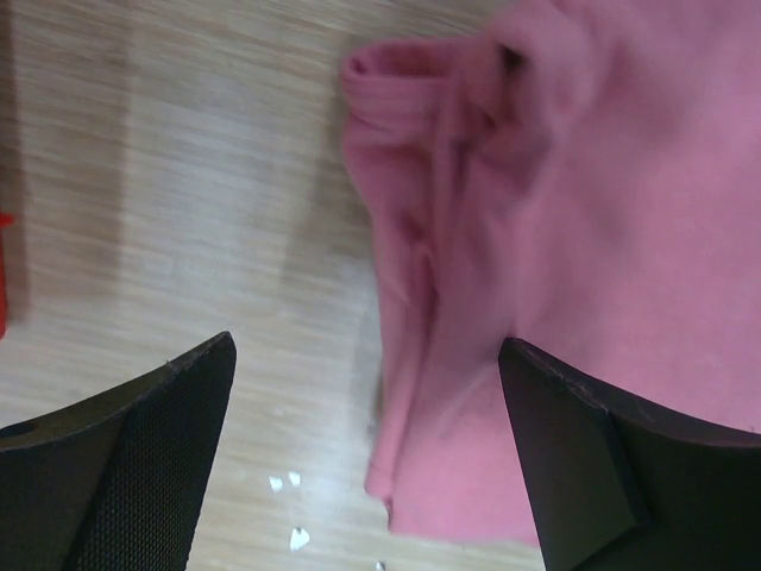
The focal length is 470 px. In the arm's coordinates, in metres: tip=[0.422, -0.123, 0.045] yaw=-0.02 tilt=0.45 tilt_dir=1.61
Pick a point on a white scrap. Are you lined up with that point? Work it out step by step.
White scrap: pixel (300, 538)
Going straight down, the gripper lands at: (373, 305)
Error right in the picture ≈ -0.037 m
Error up in the picture ≈ -0.138 m
Picture right, in the arm's axes = (cos(yaw), sin(yaw)) = (cos(-0.02), sin(-0.02)) = (1.000, -0.020)
Picture up, in the arm's axes = (-sin(yaw), cos(yaw)) = (0.020, 1.000)
Move = error right × picture right + error up × picture up = -0.037 × (1.000, -0.020) + (-0.138) × (0.020, 1.000) = (-0.040, -0.137) m
Goal = tip + move = (0.422, -0.123) + (-0.040, -0.137) = (0.382, -0.260) m
Length of the move = √((-0.040)² + (-0.137)²) = 0.143 m
Lined up (within 0.02 m)? 0.143 ≥ 0.02, so no
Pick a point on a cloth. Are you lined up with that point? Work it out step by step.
Cloth: pixel (553, 165)
Going straight down, the gripper lands at: (373, 305)
Error right in the picture ≈ 0.054 m
Error up in the picture ≈ 0.054 m
Picture right, in the arm's axes = (cos(yaw), sin(yaw)) = (cos(-0.02), sin(-0.02)) = (1.000, -0.020)
Picture up, in the arm's axes = (-sin(yaw), cos(yaw)) = (0.020, 1.000)
Move = error right × picture right + error up × picture up = 0.054 × (1.000, -0.020) + 0.054 × (0.020, 1.000) = (0.055, 0.053) m
Goal = tip + move = (0.422, -0.123) + (0.055, 0.053) = (0.477, -0.070) m
Length of the move = √(0.055² + 0.053²) = 0.076 m
Lined up (within 0.02 m)? 0.076 ≥ 0.02, so no
